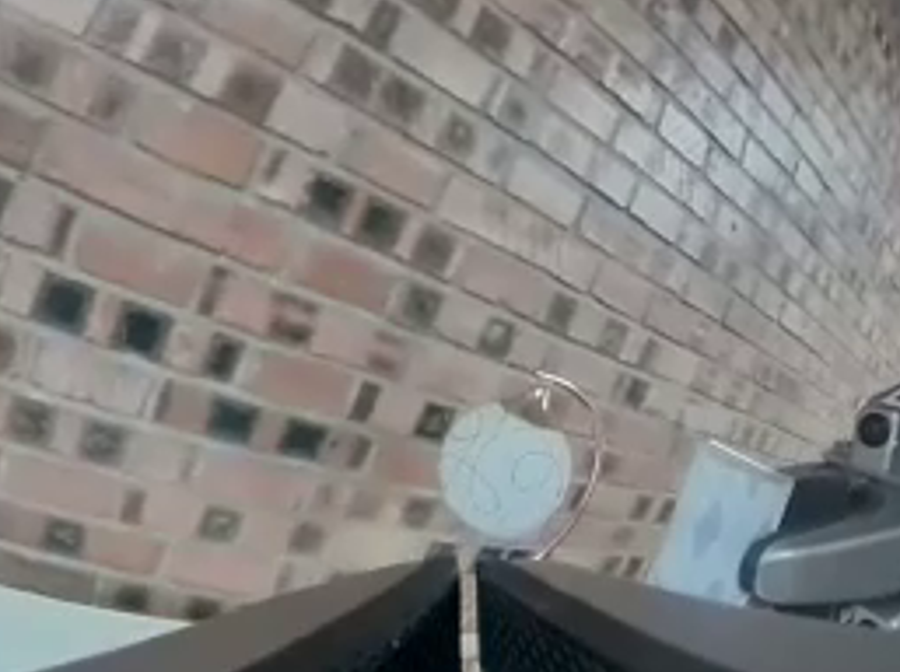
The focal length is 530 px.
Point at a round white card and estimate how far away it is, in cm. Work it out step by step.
Position in the image: (506, 470)
Edges: (443, 445), (562, 505)
Apparent size = √((562 − 443)² + (505 − 445)²) = 133 px
Real size ≈ 13.4 cm
Distance = focal length × real size / apparent size = 530 × 13.4 / 133 = 53.4 cm
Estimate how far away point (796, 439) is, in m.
1.095
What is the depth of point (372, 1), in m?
0.481
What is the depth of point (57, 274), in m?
0.401
